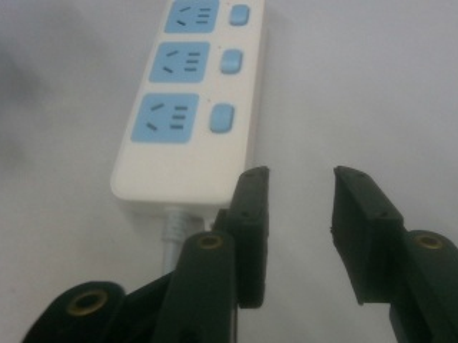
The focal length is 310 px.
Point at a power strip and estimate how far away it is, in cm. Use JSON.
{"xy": [185, 153], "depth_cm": 16.5}
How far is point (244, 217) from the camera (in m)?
0.077
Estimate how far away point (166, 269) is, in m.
0.153
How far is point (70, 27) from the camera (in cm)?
25.4
